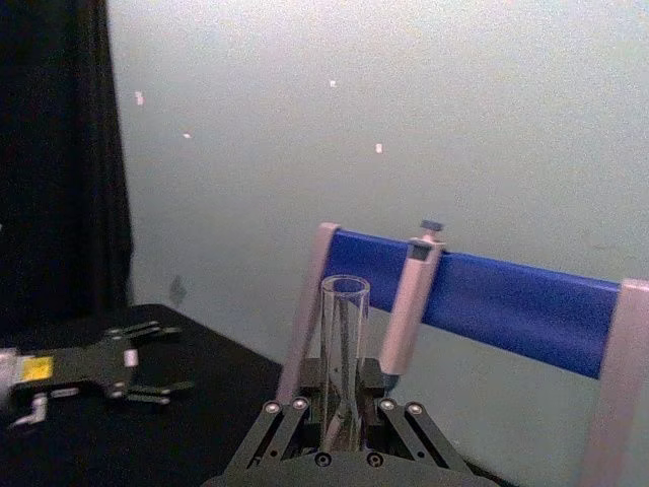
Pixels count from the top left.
| estimated depth of the spot at pixel x=569, y=95 | 14.6 inches. |
| camera distance the spot at pixel x=122, y=294 minus the spot at pixel x=602, y=131 | 25.5 inches. |
| distance camera to the spot at pixel x=422, y=471 | 3.8 inches. |
| viewer distance to the spot at pixel x=497, y=118 | 16.3 inches. |
| depth of the spot at pixel x=263, y=295 | 27.6 inches. |
| the spot at pixel x=266, y=62 z distance from camera | 24.3 inches. |
| distance between the spot at pixel x=497, y=118 and the spot at pixel x=263, y=295 | 18.2 inches. |
